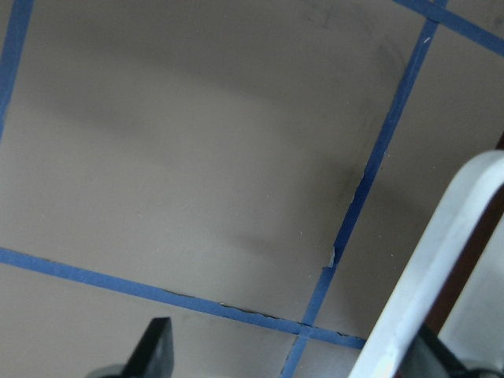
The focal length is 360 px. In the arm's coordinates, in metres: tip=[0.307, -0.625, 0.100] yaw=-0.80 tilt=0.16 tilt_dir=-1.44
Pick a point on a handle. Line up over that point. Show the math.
Handle: pixel (441, 245)
Going straight down, the gripper lands at: (252, 245)
Gap right in the picture ~ 0.045 m
Gap up in the picture ~ 0.047 m
Picture right, in the arm's axes = (cos(yaw), sin(yaw)) = (cos(-0.80), sin(-0.80)) = (0.697, -0.717)
Picture up, in the arm's axes = (-sin(yaw), cos(yaw)) = (0.717, 0.697)
Move = gap right * picture right + gap up * picture up = 0.045 * (0.697, -0.717) + 0.047 * (0.717, 0.697) = (0.065, 0.000) m
New position = tip + move = (0.307, -0.625) + (0.065, 0.000) = (0.372, -0.625) m
Length of the move = sqrt(0.065**2 + 0.000**2) = 0.065 m
Lined up to begin with (within 0.02 m)? 0.065 >= 0.02, so no
